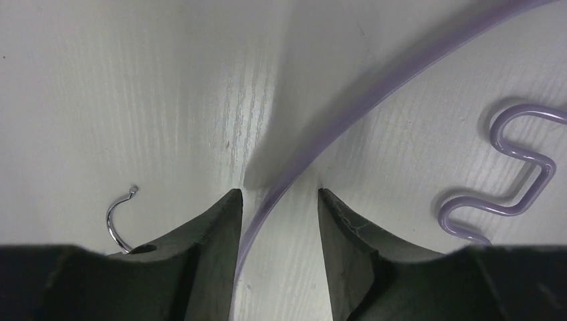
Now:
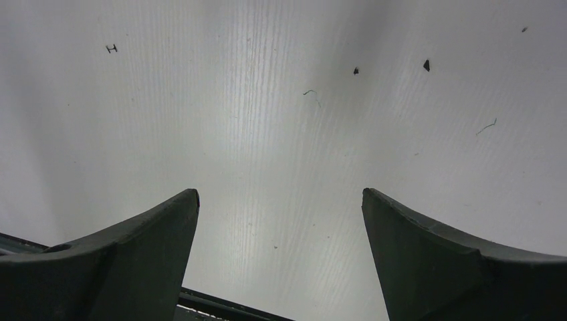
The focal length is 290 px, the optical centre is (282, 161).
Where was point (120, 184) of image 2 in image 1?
out of view
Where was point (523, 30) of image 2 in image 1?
out of view
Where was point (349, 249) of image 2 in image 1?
out of view
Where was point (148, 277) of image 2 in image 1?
on the gripper
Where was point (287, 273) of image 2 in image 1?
out of view
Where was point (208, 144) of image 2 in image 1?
out of view
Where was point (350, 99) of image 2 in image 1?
out of view
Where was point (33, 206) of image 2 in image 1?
out of view
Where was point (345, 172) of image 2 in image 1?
out of view
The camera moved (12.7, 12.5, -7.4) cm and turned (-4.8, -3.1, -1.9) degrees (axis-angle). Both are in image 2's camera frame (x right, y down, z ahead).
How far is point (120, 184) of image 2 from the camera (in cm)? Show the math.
In image 1: out of view, so can't triangulate
Depth by eye ≈ 33.1 cm
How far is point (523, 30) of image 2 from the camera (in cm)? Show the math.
In image 1: out of view, so can't triangulate
Depth by eye ≈ 18.2 cm
